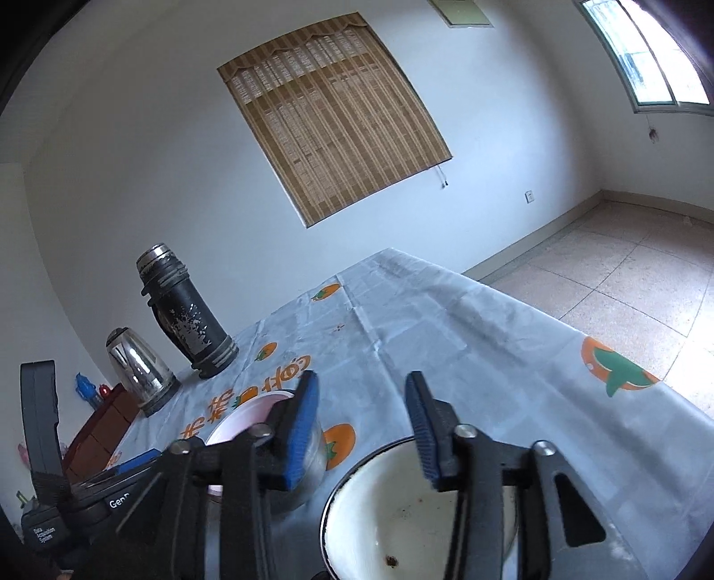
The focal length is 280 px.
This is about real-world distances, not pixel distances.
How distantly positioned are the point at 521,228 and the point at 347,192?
1480mm

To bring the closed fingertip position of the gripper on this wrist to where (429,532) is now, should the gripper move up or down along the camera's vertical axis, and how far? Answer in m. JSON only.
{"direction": "down", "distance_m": 0.106}

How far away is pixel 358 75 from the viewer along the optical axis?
1.456m

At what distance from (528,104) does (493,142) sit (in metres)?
0.699

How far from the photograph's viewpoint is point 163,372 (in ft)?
2.020

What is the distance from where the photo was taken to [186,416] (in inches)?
17.24

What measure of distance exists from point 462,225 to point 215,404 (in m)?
1.973

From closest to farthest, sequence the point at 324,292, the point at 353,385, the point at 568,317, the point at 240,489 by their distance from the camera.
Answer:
the point at 240,489 < the point at 353,385 < the point at 324,292 < the point at 568,317

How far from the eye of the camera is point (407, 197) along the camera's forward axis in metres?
1.790

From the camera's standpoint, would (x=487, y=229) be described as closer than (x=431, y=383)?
No

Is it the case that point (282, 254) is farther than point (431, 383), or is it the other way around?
point (282, 254)

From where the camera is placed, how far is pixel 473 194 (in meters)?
1.839

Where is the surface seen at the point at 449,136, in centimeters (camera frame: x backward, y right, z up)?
(-167.6, 66.7, 127.2)

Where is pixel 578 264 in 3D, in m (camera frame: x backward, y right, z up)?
(-1.487, 1.565, 0.304)

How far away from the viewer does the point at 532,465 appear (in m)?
0.058

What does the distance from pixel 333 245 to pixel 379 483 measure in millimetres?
1767

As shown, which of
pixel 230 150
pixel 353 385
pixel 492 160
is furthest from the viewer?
pixel 492 160

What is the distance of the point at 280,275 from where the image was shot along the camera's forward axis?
1.828 m

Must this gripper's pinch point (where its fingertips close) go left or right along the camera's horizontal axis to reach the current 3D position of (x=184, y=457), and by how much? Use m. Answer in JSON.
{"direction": "left", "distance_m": 0.054}

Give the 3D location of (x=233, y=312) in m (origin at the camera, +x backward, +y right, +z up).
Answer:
(-1.854, -0.922, -0.036)

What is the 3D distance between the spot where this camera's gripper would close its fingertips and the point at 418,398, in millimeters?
39

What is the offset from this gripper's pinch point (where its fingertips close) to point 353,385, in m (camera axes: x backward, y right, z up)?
(-0.179, -0.008, -0.054)

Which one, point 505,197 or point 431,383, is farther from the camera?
point 505,197

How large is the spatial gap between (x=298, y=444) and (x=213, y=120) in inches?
84.59

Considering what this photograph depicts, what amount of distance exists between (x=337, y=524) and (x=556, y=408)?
0.169 metres

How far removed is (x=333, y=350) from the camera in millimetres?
402

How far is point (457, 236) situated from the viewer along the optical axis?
1921 millimetres
